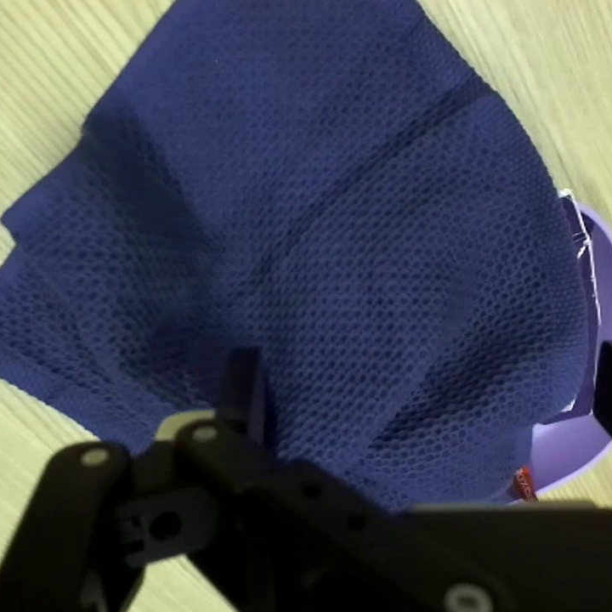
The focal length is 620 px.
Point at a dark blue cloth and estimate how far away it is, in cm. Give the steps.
Pixel: (294, 206)
Edges: (88, 117), (564, 405)
Size in the image = sqrt((564 - 88)^2 + (405 - 117)^2) = 556 px
Real size ≈ 26.1 cm
Depth = focal length * real size / size in the image = 620 * 26.1 / 556 = 29.1 cm
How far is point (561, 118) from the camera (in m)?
0.315
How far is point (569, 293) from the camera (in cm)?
29.6
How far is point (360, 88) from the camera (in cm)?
29.0
